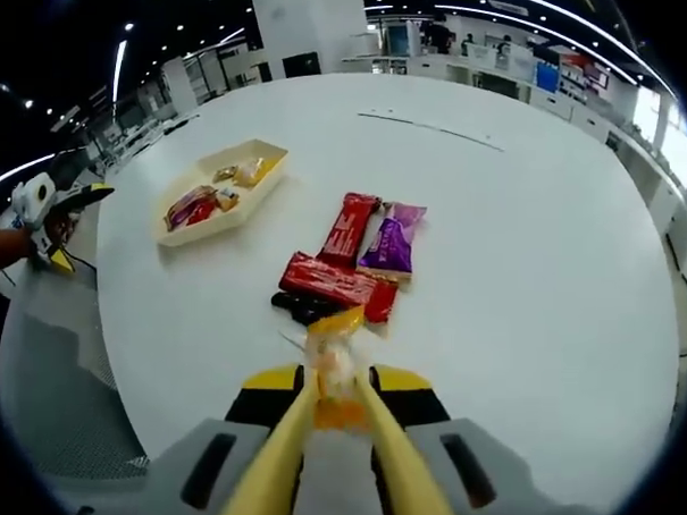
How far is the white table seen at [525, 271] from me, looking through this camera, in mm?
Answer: Roughly 164mm from the viewpoint.
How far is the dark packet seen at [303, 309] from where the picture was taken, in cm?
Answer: It's 16.4cm away.
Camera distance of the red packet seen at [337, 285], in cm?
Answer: 16.7cm.
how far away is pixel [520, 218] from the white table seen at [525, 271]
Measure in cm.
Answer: 7.4cm
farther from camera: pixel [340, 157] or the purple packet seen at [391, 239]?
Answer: Pixel [340, 157], by depth.
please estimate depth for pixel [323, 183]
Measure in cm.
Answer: I'd say 27.5cm.
